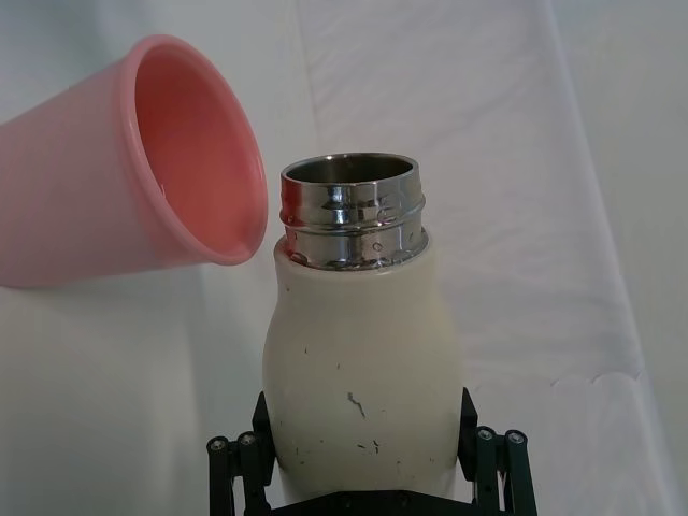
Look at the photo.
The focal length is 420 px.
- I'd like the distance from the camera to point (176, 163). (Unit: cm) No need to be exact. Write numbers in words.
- sixteen centimetres
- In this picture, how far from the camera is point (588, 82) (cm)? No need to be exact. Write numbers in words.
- fifty-three centimetres
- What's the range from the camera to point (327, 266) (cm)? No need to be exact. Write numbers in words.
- twelve centimetres
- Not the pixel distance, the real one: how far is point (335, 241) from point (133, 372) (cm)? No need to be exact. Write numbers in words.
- thirteen centimetres
